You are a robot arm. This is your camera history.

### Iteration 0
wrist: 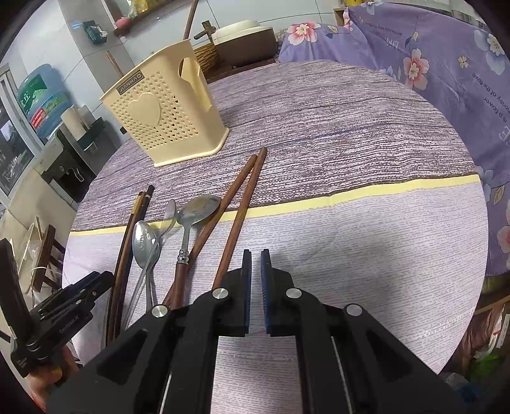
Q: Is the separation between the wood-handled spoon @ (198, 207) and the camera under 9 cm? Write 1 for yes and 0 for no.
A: 0
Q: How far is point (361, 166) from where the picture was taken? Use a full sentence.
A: In this image, the depth of point (361, 166) is roughly 16.2 cm.

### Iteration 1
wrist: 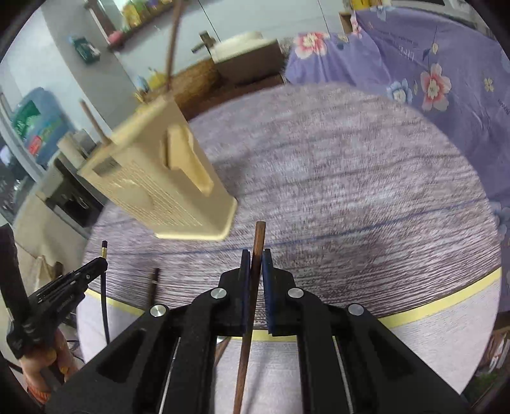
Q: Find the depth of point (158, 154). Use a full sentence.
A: The estimated depth of point (158, 154) from the camera is 13.6 cm.
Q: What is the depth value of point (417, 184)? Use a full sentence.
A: The photo places point (417, 184) at a depth of 16.0 cm.
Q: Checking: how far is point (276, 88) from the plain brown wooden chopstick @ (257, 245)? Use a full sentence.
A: As the crow flies, point (276, 88) to the plain brown wooden chopstick @ (257, 245) is 46.6 cm.

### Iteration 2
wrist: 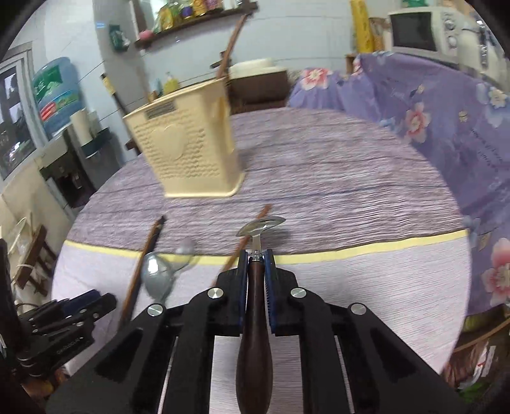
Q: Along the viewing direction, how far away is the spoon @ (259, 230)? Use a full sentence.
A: The z-distance from the camera to the spoon @ (259, 230) is 17.7 cm.
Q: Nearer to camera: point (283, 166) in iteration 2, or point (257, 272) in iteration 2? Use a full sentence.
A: Between point (283, 166) in iteration 2 and point (257, 272) in iteration 2, the one closer to the camera is point (257, 272) in iteration 2.
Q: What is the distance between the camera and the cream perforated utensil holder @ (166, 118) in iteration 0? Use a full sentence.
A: Seen from the camera, the cream perforated utensil holder @ (166, 118) in iteration 0 lies at a depth of 21.1 cm.
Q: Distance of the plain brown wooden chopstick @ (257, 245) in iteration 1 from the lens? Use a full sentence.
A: The camera is separated from the plain brown wooden chopstick @ (257, 245) in iteration 1 by 12.9 cm.
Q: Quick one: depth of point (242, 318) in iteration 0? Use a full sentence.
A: Measured from the camera, point (242, 318) in iteration 0 is 6.7 cm away.
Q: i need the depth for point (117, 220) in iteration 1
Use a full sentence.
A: The distance between the camera and point (117, 220) in iteration 1 comes out to 36.1 cm.
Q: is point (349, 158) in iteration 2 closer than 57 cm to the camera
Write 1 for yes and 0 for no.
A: 1
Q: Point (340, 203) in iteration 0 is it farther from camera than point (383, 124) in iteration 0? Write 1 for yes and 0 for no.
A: 0
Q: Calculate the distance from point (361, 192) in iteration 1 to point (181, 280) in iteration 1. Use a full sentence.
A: The segment joining point (361, 192) in iteration 1 and point (181, 280) in iteration 1 has a length of 22.6 cm.
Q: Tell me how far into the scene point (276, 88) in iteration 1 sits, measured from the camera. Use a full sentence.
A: Along the camera's viewing axis, point (276, 88) in iteration 1 is 44.8 cm out.
